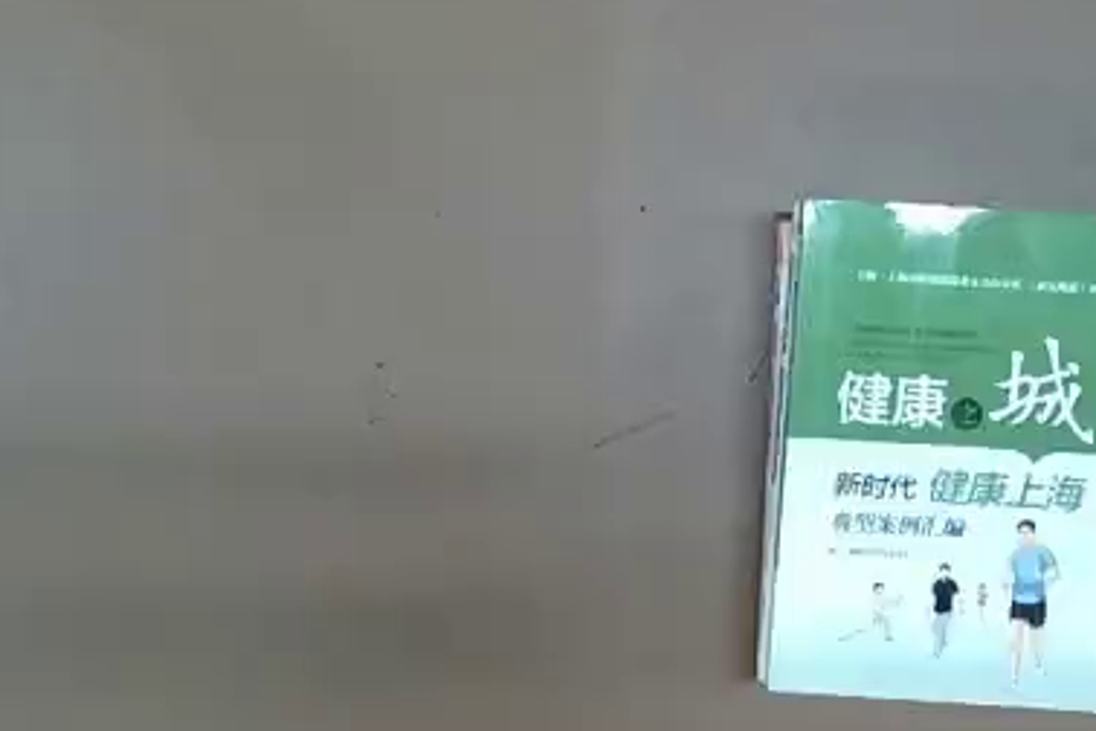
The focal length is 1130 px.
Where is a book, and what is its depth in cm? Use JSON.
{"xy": [961, 349], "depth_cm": 53.4}
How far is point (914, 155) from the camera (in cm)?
56.4
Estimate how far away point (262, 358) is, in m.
0.577
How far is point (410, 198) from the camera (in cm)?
56.7
